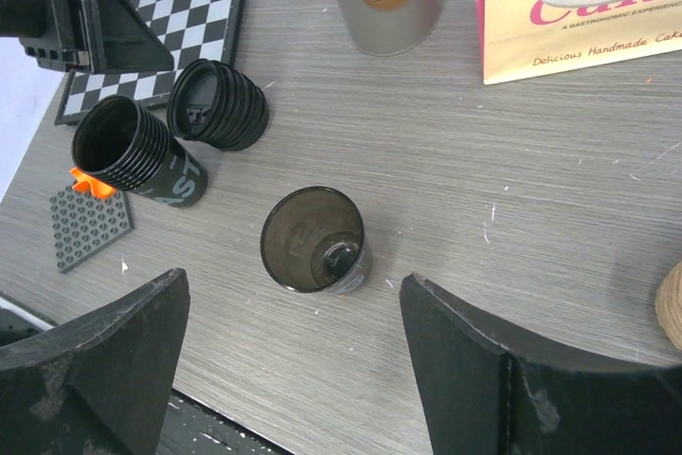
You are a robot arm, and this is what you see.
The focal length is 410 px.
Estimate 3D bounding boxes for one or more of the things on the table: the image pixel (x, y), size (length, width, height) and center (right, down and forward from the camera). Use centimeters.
1. transparent black plastic cup: [314, 241], [8.7, 8.3, 9.3], [-0.9, 2.0, 37.0] cm

